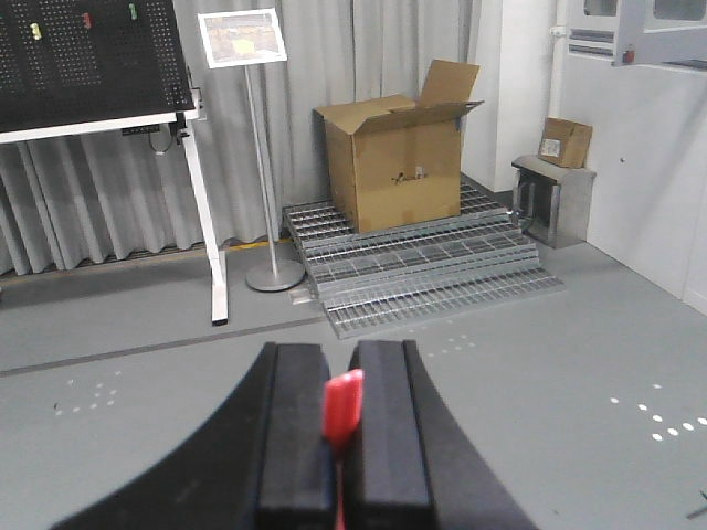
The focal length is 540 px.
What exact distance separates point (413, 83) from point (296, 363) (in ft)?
9.20

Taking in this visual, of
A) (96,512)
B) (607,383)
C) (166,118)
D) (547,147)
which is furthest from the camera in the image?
(547,147)

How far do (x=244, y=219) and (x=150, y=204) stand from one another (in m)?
0.46

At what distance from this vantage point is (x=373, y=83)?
2.77 metres

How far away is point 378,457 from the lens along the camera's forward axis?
0.09 meters

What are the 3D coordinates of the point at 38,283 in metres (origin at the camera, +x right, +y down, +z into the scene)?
(-1.444, 0.201, 2.612)

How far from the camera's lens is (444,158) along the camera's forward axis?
2.33m

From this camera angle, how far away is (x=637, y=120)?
85.30 inches

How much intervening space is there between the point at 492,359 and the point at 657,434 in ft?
1.69

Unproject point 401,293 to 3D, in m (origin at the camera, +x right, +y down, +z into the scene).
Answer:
(0.245, 0.214, 2.229)

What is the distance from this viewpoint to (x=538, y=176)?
8.314 ft

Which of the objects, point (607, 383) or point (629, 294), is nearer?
point (607, 383)

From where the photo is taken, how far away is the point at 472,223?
8.099 ft

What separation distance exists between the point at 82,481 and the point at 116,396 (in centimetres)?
34.8

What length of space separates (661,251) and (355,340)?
4.164 feet

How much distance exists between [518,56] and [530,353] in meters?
1.55

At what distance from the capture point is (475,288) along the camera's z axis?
225.6 centimetres

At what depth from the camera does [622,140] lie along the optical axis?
2.27 metres

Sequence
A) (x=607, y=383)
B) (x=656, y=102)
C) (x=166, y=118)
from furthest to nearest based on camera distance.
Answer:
(x=656, y=102) → (x=166, y=118) → (x=607, y=383)

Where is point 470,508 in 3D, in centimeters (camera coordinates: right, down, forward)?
(1.7, 3.6, 7.3)

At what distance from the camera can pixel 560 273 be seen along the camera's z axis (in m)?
2.35

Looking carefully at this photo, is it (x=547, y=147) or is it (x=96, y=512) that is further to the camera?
(x=547, y=147)
